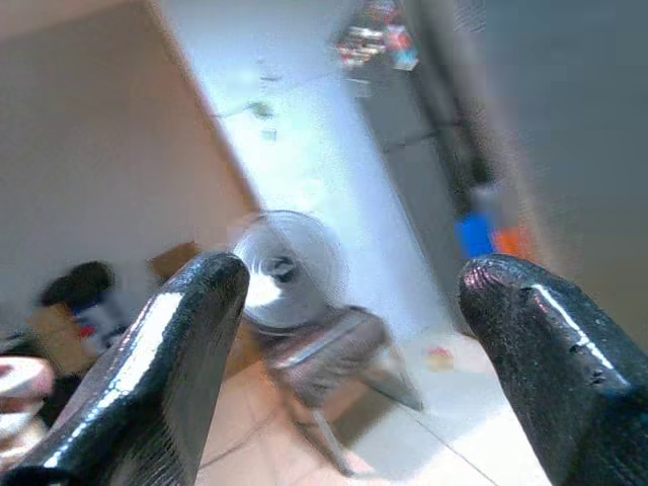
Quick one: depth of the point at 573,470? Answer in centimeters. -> That's 6.6 cm.
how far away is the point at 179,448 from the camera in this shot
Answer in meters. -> Somewhere near 0.065 m.
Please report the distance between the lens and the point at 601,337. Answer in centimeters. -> 6.3 cm.
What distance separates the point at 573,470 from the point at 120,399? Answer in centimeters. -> About 7.1 cm apart.
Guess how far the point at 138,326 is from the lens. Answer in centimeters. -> I'd estimate 6.8 cm.
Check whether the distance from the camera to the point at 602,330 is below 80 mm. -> Yes
